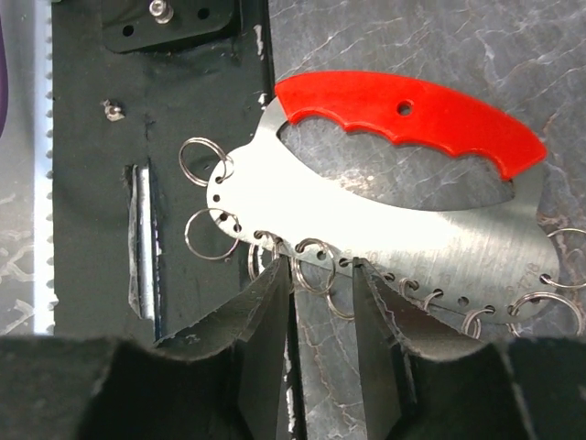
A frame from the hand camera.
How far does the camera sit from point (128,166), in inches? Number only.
7.7
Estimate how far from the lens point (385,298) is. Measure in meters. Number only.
0.102
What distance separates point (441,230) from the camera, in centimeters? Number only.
15.9
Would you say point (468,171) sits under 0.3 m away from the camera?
Yes.
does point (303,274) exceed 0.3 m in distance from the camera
No.
